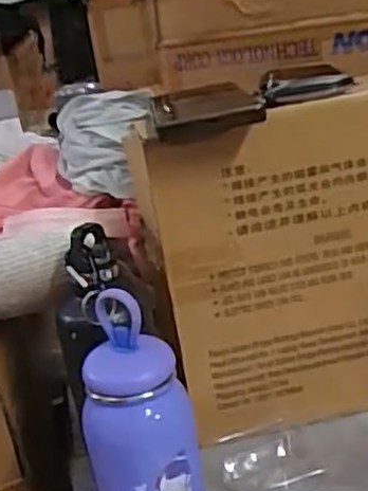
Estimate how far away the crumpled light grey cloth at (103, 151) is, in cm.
69.5
